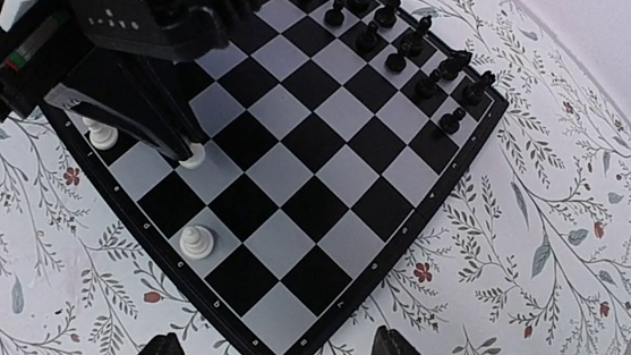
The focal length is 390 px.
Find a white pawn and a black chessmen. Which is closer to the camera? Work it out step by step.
White pawn: at (196, 238), depth ≈ 21.9 cm
Black chessmen: at (451, 119), depth ≈ 25.9 cm
Compare the depths: 21.9 < 25.9
Answer: white pawn
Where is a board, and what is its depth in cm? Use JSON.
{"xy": [330, 167], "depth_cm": 24.7}
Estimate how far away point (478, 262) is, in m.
0.246
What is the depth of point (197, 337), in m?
0.216
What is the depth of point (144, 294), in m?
0.223
